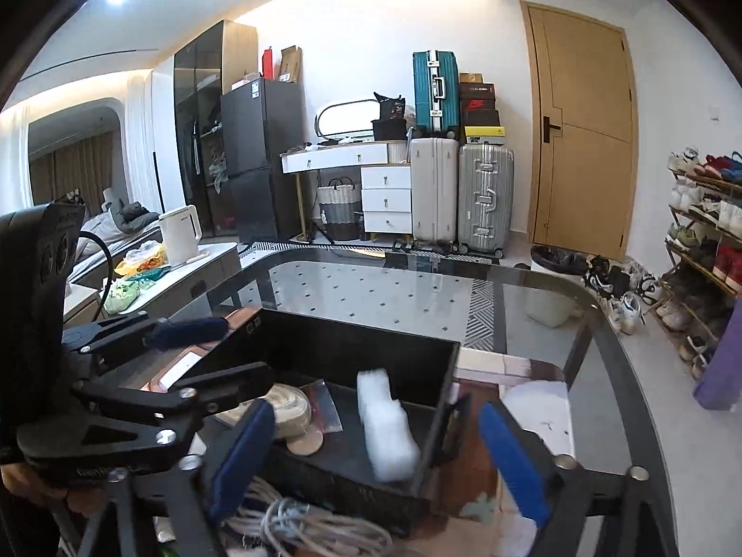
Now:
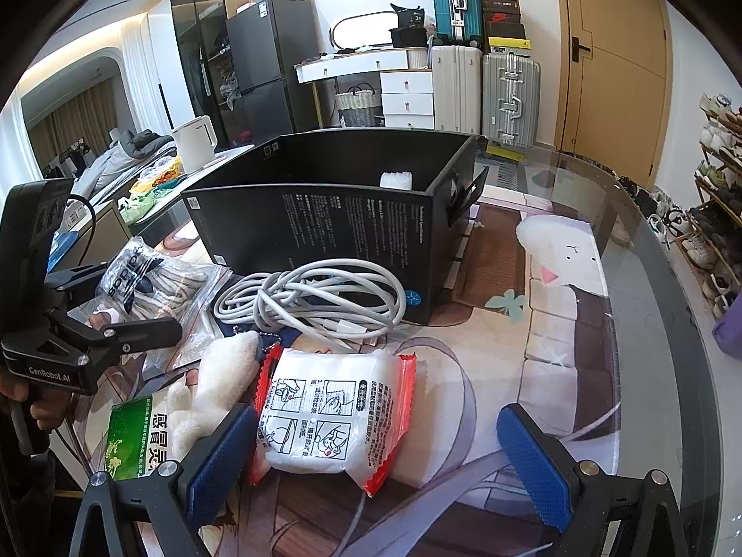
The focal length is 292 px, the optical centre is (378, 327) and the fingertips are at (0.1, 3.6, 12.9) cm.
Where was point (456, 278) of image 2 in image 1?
[436, 487]
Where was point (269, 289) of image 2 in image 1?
[272, 521]
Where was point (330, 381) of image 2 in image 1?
out of view
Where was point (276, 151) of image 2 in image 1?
[258, 327]
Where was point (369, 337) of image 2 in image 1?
out of view
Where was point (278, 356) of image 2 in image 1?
out of view
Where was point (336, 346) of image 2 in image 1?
out of view
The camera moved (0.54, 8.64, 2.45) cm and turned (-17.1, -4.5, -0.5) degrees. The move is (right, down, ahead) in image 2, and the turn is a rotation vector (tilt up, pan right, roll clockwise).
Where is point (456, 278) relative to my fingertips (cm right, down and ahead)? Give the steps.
In image 1: (436, 487)
Lens distortion: too large to triangulate
Depth: about 17.7 cm
Right of the camera: about 4.9 cm
Down from the camera: about -3.1 cm
From the fingertips = (right, down, depth) - fingertips = (4.9, -3.1, 17.7) - (0.1, 3.6, 12.9) = (4.8, -6.7, 4.8) cm
Would the fingertips close on that exact spot? no
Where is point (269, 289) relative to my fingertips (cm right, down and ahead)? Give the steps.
In image 1: (272, 521)
Lens distortion: too large to triangulate
Depth: about 14.0 cm
Right of the camera: about -5.6 cm
Down from the camera: about -1.9 cm
From the fingertips = (right, down, depth) - fingertips = (-5.6, -1.9, 14.0) - (0.1, 3.6, 12.9) = (-5.7, -5.5, 1.1) cm
Would the fingertips close on that exact spot? no
